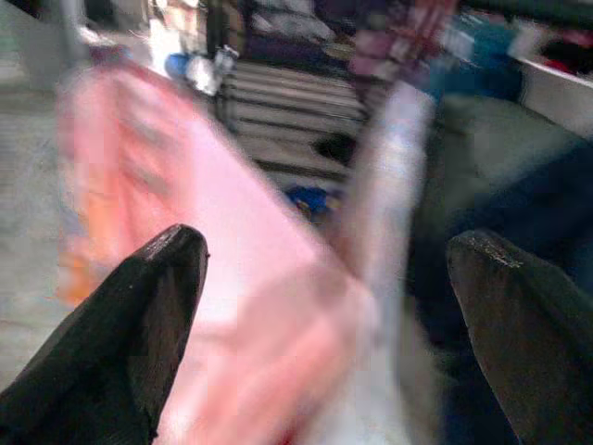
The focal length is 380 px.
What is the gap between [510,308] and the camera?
7.5 centimetres

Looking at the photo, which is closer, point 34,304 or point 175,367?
point 175,367

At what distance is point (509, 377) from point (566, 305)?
0.069 ft

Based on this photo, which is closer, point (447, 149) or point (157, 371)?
point (157, 371)

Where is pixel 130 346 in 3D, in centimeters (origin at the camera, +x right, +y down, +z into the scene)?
(-2.7, 2.1, 6.1)

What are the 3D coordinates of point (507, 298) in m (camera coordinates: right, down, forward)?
(0.044, 0.016, 0.077)

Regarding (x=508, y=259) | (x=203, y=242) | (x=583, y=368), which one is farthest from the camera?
(x=203, y=242)

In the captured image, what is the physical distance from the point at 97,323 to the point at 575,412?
0.261 feet

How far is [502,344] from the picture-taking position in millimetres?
79

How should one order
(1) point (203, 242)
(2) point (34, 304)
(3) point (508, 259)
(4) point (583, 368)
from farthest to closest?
(2) point (34, 304) → (1) point (203, 242) → (3) point (508, 259) → (4) point (583, 368)

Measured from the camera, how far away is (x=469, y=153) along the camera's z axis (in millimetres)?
858

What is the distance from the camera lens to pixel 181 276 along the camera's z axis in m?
0.084

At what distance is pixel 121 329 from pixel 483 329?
7.6 centimetres

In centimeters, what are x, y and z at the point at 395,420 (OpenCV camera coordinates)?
(22.2, 44.1, 82.3)

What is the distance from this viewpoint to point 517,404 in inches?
2.94

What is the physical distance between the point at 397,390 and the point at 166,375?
903 millimetres

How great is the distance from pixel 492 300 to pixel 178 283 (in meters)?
0.069

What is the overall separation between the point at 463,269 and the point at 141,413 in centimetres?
7.9

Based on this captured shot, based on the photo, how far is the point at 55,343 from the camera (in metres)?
0.061

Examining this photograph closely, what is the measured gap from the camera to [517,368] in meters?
0.074

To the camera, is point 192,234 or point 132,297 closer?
point 132,297

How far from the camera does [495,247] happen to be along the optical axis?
0.086 metres

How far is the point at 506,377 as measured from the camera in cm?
7.8
